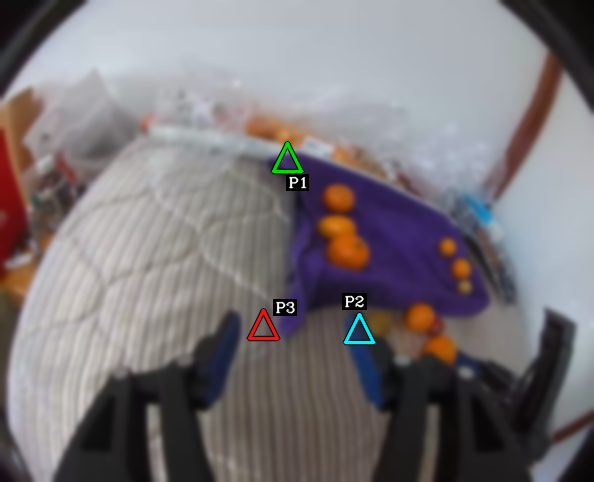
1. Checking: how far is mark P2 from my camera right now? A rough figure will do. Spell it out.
Nine centimetres.
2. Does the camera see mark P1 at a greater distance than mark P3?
Yes.
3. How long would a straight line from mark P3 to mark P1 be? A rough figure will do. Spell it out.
Twenty-two centimetres.
